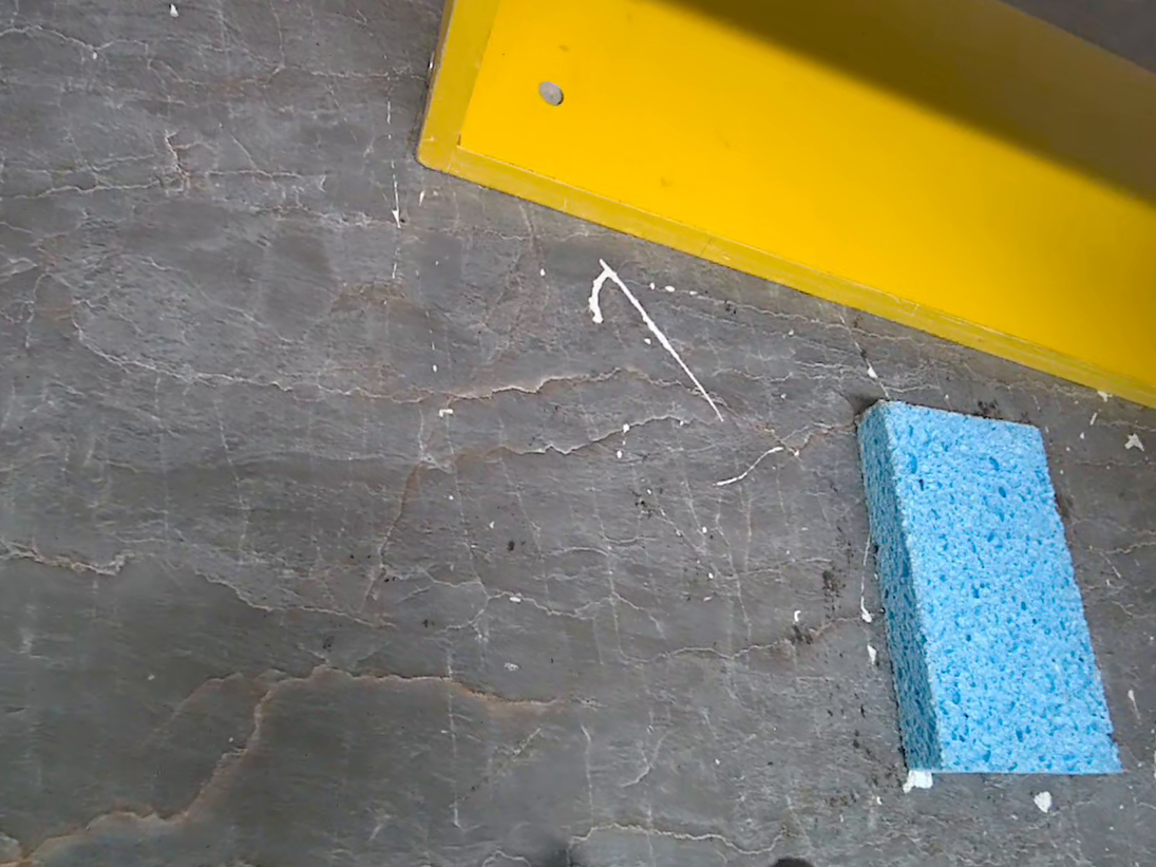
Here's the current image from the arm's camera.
(1) The blue sponge @ <987, 632> — how long is it, in mm? Leave out the unit.
Solution: 119
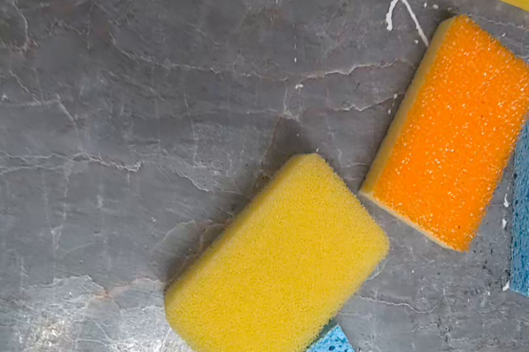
(2) The orange sponge @ <473, 92> — how long is it, in mm? Leave out the unit.
Solution: 115
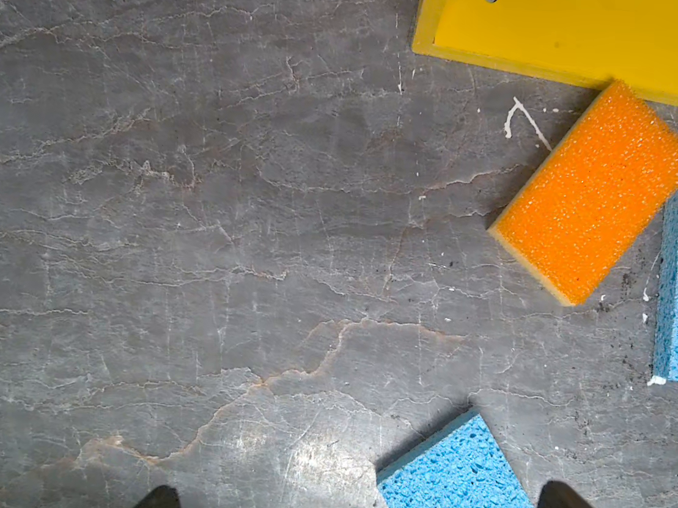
(3) The orange scrub-topped sponge @ <619, 164> — how long is it, in mm? Leave out the unit.
Solution: 117
